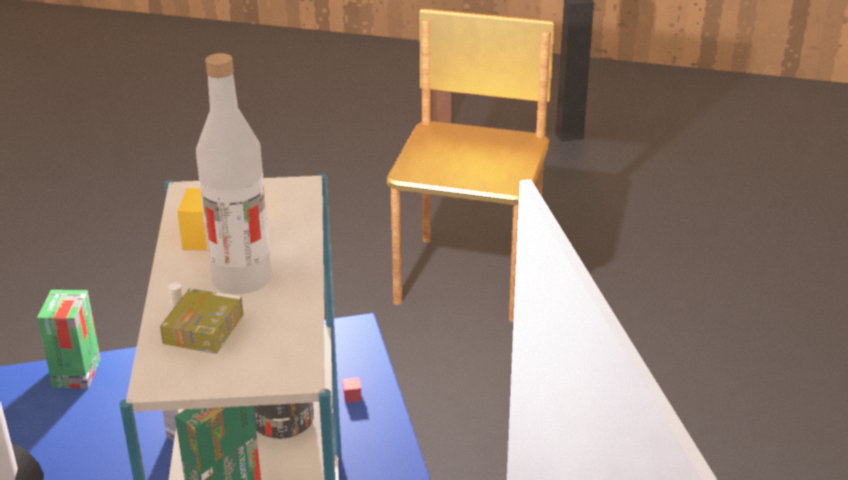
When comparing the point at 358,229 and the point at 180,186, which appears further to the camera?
the point at 358,229

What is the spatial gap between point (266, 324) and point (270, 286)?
7.9 centimetres

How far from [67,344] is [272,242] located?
0.724 metres

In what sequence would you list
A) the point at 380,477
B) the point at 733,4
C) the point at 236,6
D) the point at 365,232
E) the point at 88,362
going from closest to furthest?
the point at 380,477 < the point at 88,362 < the point at 365,232 < the point at 733,4 < the point at 236,6

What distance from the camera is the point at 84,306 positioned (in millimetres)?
2180

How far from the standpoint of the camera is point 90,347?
2.219 metres

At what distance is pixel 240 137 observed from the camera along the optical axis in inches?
55.48

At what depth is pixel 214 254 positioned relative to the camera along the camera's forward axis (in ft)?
4.879

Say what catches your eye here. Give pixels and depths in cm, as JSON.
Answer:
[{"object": "box", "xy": [202, 320], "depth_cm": 141.5}, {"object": "bottle", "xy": [232, 189], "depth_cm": 142.7}]

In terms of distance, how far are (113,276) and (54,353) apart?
191.3cm

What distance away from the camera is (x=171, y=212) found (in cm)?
167.2

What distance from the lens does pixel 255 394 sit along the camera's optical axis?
134.7 centimetres

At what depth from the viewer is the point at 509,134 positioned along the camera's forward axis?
12.797ft

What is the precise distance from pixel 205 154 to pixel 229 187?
0.048 metres

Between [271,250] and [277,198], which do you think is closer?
[271,250]

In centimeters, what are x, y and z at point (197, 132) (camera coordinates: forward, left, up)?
(490.4, 91.7, 43.5)

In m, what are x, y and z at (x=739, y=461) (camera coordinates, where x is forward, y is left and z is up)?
(3.288, -0.857, -0.602)

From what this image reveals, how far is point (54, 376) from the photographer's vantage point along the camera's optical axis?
2.198 m
